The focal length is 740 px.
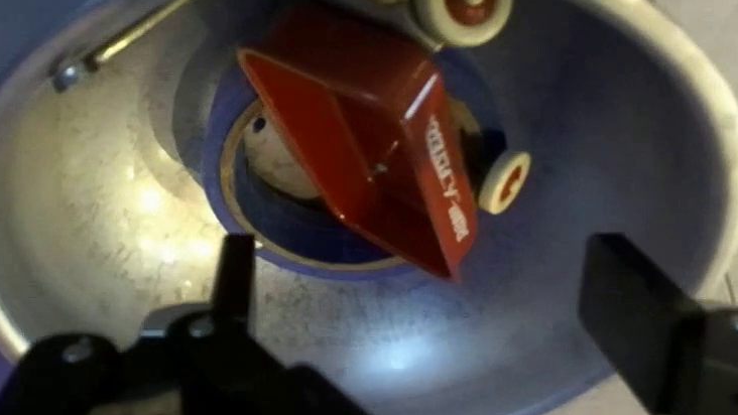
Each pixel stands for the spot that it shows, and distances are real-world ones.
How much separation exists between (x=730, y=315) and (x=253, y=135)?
153mm

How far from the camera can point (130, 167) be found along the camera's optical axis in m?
0.23

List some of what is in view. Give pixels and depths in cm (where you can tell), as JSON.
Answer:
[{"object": "toy car", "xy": [378, 127]}, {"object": "silver bowl", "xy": [81, 198], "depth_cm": 21.8}]

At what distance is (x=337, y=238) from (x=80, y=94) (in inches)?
3.97

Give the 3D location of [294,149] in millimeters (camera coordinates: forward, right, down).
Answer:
(208, -21, -16)

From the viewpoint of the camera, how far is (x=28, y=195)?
193mm

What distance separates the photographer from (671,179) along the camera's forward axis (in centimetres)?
19.7

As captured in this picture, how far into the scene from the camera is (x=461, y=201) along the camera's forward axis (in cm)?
19.8

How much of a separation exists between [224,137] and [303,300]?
8.1cm

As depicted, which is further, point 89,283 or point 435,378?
point 435,378

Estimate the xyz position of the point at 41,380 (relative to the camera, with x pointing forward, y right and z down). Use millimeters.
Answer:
(101, -46, 25)

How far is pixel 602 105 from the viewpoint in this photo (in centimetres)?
21.0

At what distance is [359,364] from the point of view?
26.9 centimetres

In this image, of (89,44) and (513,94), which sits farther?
(513,94)

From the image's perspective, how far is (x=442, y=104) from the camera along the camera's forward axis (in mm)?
163

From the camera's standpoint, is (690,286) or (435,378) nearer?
(690,286)

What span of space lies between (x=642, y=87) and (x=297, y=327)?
14.4 cm

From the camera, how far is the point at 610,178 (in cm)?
22.0
